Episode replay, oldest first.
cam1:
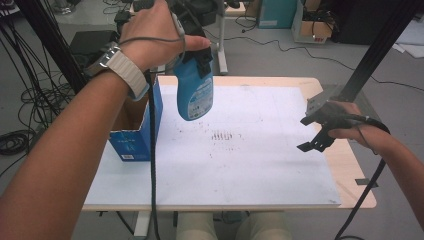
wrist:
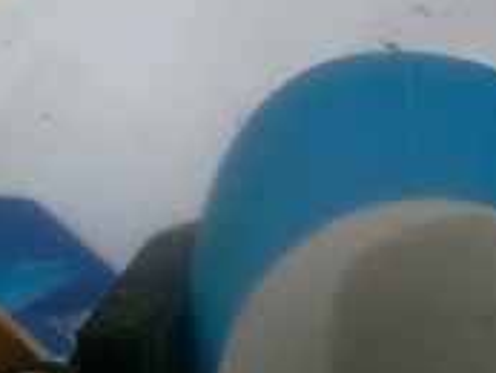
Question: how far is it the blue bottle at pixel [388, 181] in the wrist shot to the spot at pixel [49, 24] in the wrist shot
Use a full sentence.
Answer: The segment joining the blue bottle at pixel [388, 181] in the wrist shot and the spot at pixel [49, 24] in the wrist shot has a length of 47.9 centimetres.

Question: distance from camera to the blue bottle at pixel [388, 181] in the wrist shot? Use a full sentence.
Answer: Relative to the camera, the blue bottle at pixel [388, 181] in the wrist shot sits at a depth of 7.0 centimetres.

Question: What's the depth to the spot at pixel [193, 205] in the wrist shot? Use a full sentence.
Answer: The distance between the camera and the spot at pixel [193, 205] in the wrist shot comes out to 47.1 centimetres.

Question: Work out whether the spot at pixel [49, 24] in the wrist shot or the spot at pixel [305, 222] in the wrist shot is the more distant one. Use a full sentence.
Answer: Between the spot at pixel [49, 24] in the wrist shot and the spot at pixel [305, 222] in the wrist shot, the more distant from the lens is the spot at pixel [49, 24] in the wrist shot.

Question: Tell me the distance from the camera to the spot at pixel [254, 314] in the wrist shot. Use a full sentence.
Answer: The depth of the spot at pixel [254, 314] in the wrist shot is 6.2 centimetres.

